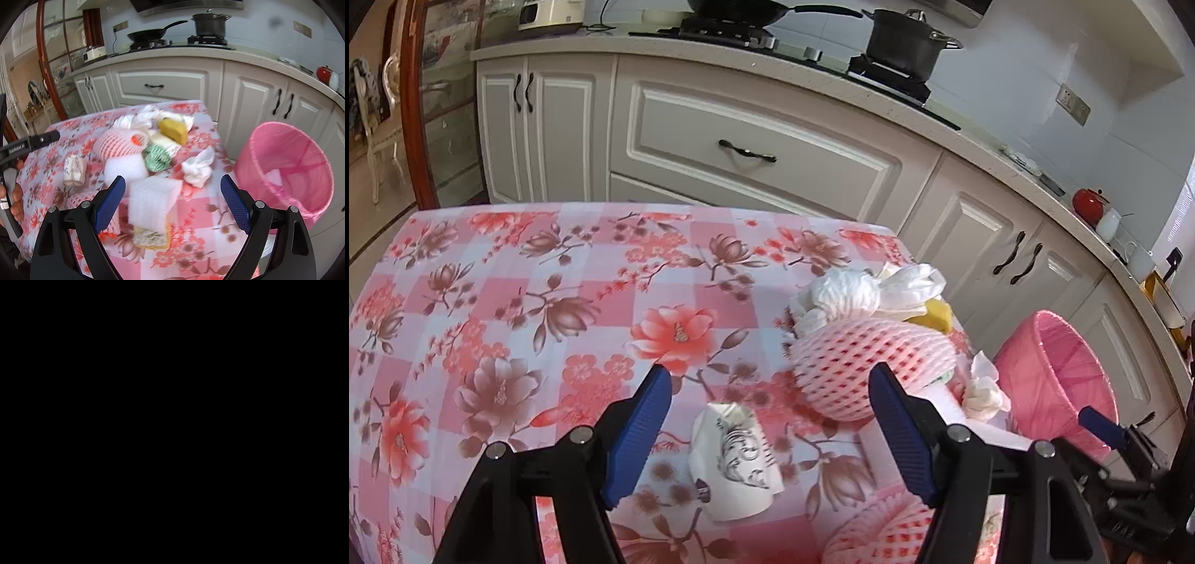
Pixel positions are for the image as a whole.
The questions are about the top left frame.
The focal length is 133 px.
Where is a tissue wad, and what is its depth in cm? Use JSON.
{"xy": [197, 168], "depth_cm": 21.0}
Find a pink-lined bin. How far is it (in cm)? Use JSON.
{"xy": [284, 172], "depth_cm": 28.3}
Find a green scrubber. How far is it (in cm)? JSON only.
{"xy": [156, 158], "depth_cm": 23.9}
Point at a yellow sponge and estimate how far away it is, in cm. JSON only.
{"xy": [151, 237], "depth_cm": 14.6}
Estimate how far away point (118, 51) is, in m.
1.220
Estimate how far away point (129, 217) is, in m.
0.154
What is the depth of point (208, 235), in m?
0.164
